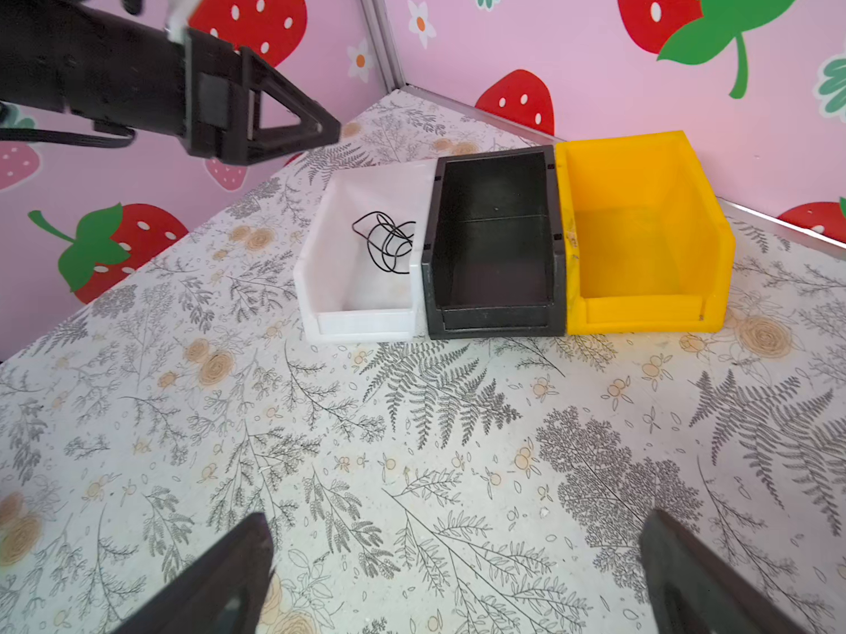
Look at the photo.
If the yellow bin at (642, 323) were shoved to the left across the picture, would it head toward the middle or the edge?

the middle

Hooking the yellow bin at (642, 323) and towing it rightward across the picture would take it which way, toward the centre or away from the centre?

away from the centre

